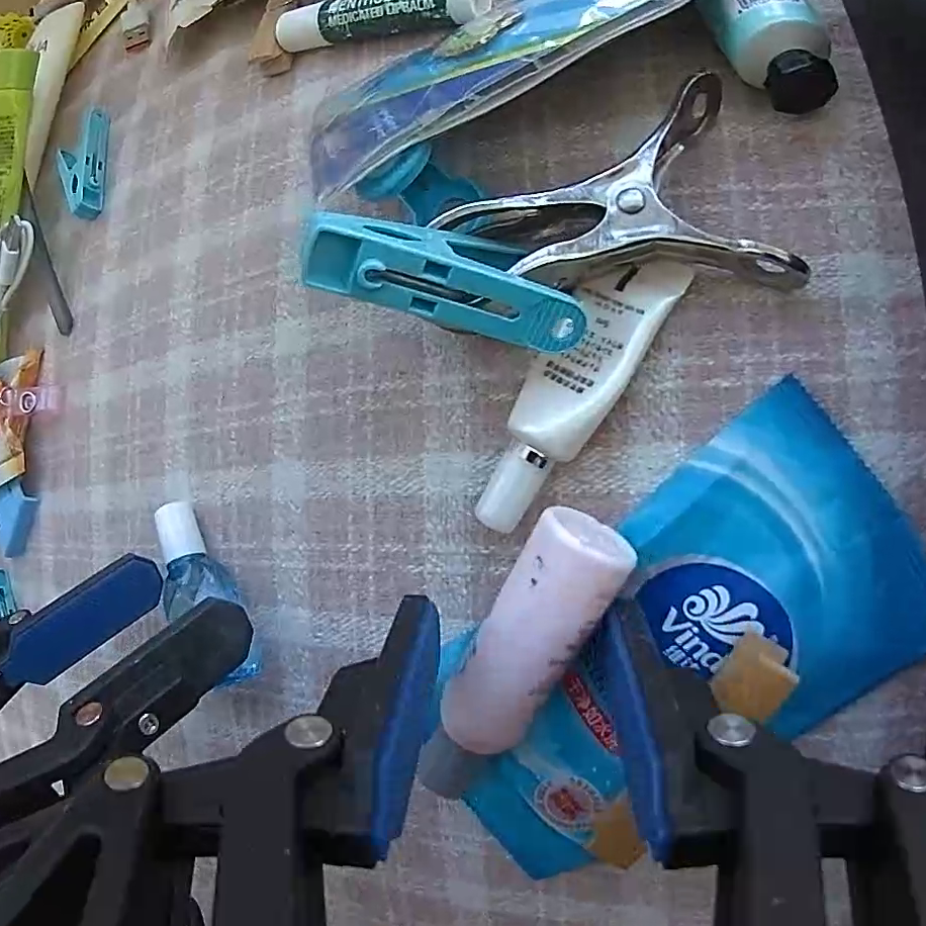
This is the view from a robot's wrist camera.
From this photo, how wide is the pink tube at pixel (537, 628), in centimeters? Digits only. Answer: 1.8
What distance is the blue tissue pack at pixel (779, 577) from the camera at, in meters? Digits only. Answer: 0.115
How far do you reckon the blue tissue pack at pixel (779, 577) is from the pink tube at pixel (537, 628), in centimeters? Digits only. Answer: 5.0
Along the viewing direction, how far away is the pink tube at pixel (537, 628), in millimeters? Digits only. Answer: 109
